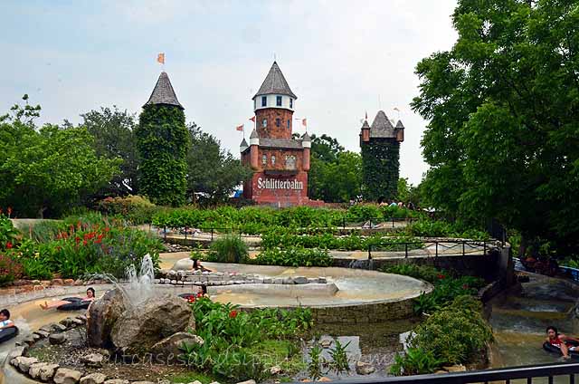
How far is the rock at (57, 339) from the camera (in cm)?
741.8
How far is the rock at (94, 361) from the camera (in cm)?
648.8
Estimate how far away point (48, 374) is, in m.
5.86
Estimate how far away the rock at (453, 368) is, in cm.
692.6
